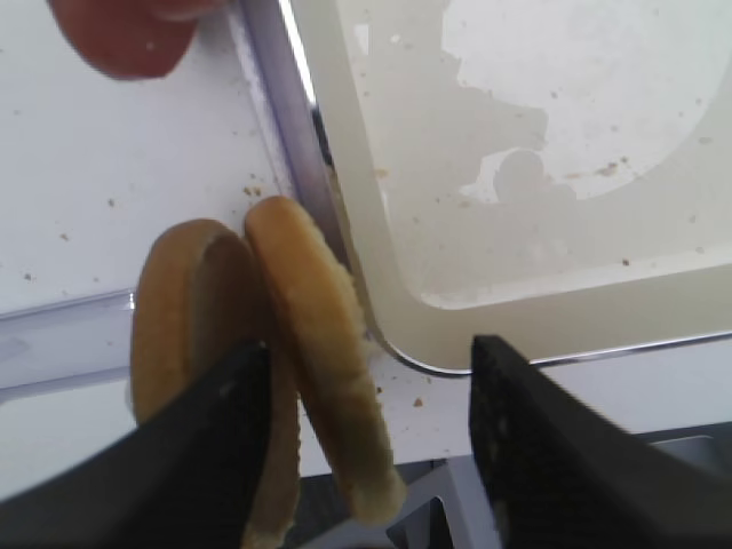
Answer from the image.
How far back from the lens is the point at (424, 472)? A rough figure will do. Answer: Around 448 mm
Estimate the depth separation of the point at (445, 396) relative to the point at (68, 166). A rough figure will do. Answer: Around 33 mm
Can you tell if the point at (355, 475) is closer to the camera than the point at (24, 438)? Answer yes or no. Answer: Yes
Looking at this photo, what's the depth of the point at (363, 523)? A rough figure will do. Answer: Around 132 mm
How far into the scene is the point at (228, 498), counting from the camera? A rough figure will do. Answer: Around 91 mm
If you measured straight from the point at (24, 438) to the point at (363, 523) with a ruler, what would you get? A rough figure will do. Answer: Around 174 mm
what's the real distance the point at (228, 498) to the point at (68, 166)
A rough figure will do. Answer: Around 135 mm
